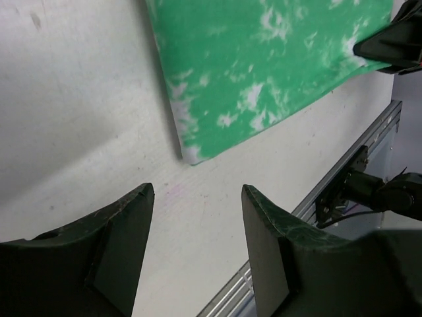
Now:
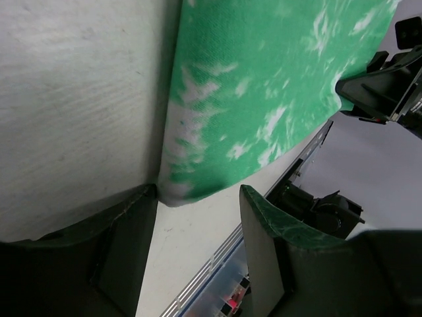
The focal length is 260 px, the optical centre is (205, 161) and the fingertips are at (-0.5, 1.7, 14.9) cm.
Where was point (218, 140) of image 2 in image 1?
[203, 115]
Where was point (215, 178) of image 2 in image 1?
[216, 141]
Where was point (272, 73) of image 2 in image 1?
[229, 66]
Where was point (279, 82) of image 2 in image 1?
[242, 69]
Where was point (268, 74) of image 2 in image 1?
[224, 68]
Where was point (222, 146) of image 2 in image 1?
[208, 118]
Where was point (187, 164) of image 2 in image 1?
[189, 133]
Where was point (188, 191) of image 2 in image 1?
[198, 152]
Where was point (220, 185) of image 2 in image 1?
[223, 146]
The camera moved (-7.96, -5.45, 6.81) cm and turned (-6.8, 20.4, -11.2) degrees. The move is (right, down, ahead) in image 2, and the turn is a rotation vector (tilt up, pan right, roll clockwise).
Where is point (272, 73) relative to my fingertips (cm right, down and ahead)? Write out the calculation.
In image 1: (229, 66)
Lens distortion: small
With the camera's turn undone = (229, 66) rotated by (6.8, -20.4, 11.2) degrees = (157, 25)
Disparity in x = 157 − 272 = -115 px
Pixels from centre = 157 − 205 = -48 px
Depth = (focal length × move right − pixels from centre × move ahead) / disparity = (260 × (-7.96) − (-48) × 6.81) / (-115) = (-2069.6 − (-326.88)) / (-115) = -1742.72 / (-115) = 15.2 cm
Right of the camera = (x − centre x) × depth / focal length = (272 − 205) × 15.2 / 260 = 3.9 cm
Down from the camera = (y − centre y) × depth / focal length = (73 − 161) × 15.2 / 260 = -5.1 cm
From the fingertips = (right, down, depth) − fingertips = (3.9, -5.1, 15.2) − (-0.5, 1.7, 14.9) = (4.4, -6.8, 0.3) cm
Between the fingers? no
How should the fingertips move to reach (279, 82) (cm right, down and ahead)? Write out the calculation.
In image 1: (242, 69)
Lens distortion: small
With the camera's turn undone = (242, 69) rotated by (6.8, -20.4, 11.2) degrees = (170, 33)
Disparity in x = 170 − 279 = -109 px
Pixels from centre = 170 − 205 = -35 px
Depth = (focal length × move right − pixels from centre × move ahead) / disparity = (260 × (-7.96) − (-35) × 6.81) / (-109) = (-2069.6 − (-238.35)) / (-109) = -1831.25 / (-109) = 16.8 cm
Right of the camera = (x − centre x) × depth / focal length = (279 − 205) × 16.8 / 260 = 4.8 cm
Down from the camera = (y − centre y) × depth / focal length = (82 − 161) × 16.8 / 260 = -5.1 cm
From the fingertips = (right, down, depth) − fingertips = (4.8, -5.1, 16.8) − (-0.5, 1.7, 14.9) = (5.3, -6.8, 1.9) cm
Between the fingers? no
